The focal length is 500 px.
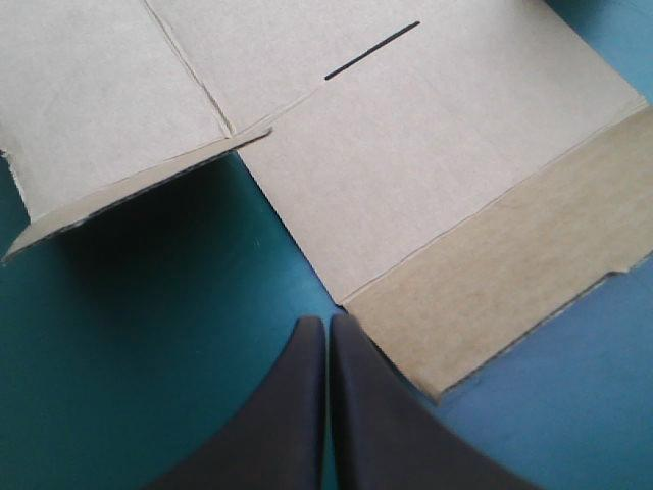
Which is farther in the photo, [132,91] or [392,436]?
[132,91]

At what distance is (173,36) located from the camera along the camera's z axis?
0.292m

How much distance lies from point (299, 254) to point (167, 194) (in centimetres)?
7.7

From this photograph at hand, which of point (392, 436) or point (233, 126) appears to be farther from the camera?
point (233, 126)

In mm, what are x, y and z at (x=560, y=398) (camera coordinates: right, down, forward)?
(97, 73, 209)

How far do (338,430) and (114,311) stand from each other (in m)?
0.179

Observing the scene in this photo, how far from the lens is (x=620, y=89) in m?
0.252

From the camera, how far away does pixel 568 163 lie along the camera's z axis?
24.2cm

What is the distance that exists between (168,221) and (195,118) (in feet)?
0.189

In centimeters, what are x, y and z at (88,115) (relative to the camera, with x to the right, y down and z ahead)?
(-12.3, -5.5, 26.6)

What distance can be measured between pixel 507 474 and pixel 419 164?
20.0cm

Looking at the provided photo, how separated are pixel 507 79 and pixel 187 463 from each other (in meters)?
0.249

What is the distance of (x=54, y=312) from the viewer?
0.807 feet

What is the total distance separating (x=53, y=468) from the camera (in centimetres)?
22.2

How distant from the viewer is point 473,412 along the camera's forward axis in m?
0.211

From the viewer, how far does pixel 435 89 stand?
0.263 m

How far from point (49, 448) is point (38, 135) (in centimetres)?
15.1

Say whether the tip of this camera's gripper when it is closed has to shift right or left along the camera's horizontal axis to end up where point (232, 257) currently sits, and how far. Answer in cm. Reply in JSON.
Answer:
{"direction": "left", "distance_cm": 4.6}

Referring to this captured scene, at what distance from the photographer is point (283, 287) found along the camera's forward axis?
0.779 ft

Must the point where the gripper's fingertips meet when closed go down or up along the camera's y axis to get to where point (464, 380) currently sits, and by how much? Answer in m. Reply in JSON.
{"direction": "down", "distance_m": 0.037}

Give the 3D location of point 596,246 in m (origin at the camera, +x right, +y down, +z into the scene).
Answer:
(0.122, 0.012, 0.229)

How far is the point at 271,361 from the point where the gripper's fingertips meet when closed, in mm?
114

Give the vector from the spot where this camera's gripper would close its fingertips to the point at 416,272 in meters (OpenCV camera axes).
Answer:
(0.042, -0.008, 0.113)

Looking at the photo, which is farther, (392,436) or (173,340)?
(173,340)

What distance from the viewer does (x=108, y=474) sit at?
0.219m
